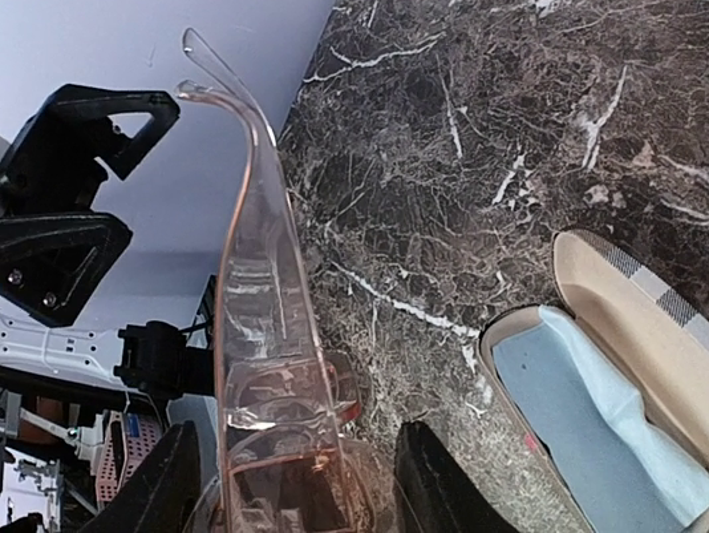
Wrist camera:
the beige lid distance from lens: 136 mm
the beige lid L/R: right
